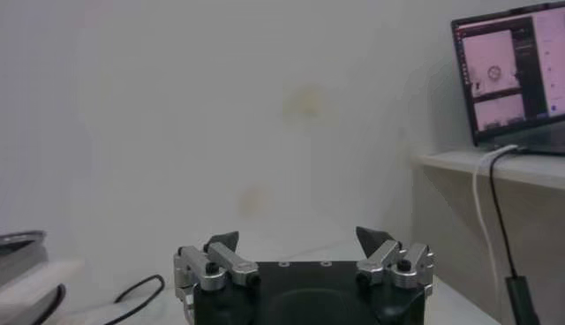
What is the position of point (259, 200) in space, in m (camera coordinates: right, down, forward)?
(-0.056, 0.070, 0.640)

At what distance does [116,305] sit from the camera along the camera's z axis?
23.17 inches

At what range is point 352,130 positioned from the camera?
25.86 inches

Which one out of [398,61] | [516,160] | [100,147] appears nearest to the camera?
[516,160]

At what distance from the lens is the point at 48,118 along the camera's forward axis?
0.568 m

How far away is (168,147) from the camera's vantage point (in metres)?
0.605

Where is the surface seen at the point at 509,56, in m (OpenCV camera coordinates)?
(0.461, -0.227, 0.589)

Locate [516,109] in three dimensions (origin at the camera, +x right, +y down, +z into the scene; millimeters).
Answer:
(474, -120, 587)

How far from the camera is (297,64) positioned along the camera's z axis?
0.628 meters

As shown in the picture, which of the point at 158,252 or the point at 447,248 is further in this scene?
the point at 447,248

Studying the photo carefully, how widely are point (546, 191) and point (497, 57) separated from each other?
1.119 ft

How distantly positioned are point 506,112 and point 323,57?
390 millimetres

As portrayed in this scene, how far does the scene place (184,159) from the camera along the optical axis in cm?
61.2

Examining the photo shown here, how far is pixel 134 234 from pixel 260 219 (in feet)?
0.876

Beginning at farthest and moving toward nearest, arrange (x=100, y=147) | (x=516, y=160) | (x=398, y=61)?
(x=398, y=61) > (x=100, y=147) > (x=516, y=160)

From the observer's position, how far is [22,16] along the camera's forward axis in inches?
21.64

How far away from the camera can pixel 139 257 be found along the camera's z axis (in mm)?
614

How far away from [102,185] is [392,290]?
0.621 metres

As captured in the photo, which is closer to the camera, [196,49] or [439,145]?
[196,49]

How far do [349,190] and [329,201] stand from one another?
52mm

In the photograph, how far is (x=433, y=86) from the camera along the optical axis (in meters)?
0.674

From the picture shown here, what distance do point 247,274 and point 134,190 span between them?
1.782 feet
